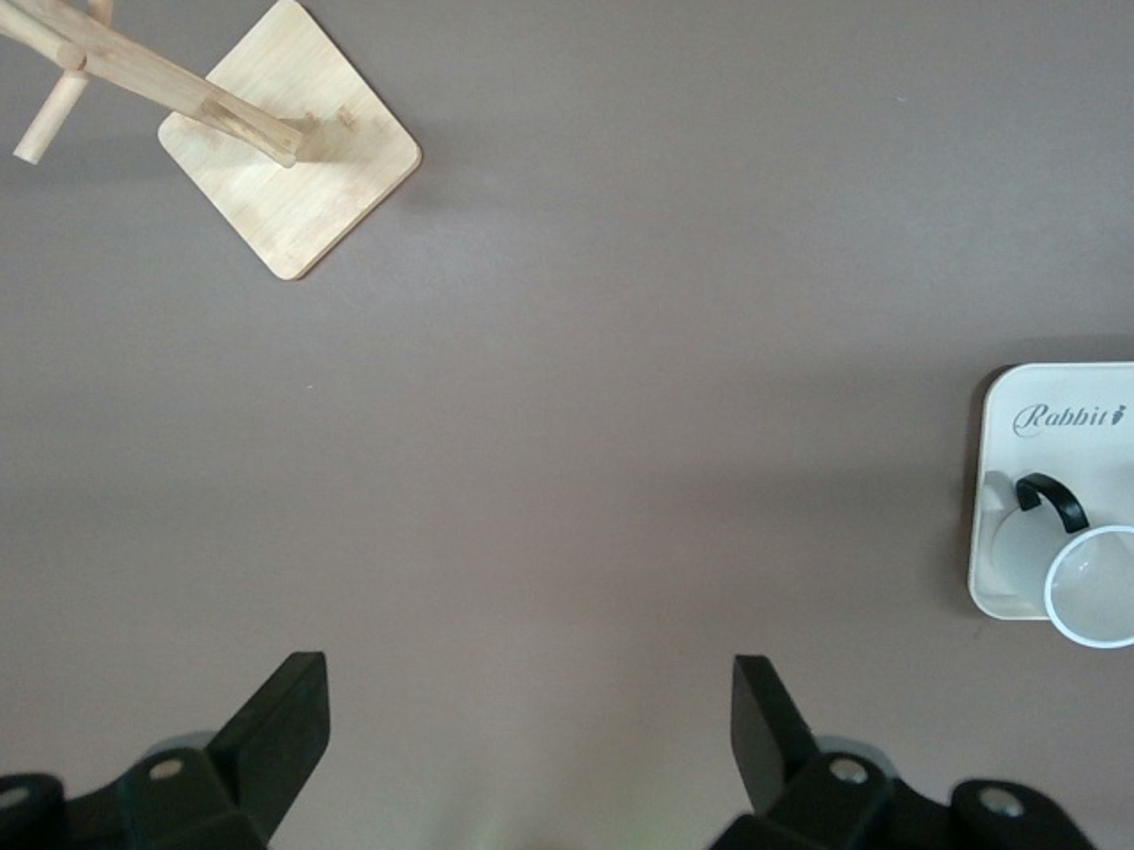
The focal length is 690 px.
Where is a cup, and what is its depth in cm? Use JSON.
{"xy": [1092, 610], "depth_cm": 55.8}
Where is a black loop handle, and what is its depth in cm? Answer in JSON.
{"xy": [1037, 486], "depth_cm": 52.6}
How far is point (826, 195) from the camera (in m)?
0.54
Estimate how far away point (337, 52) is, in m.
0.54
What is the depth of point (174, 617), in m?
0.65
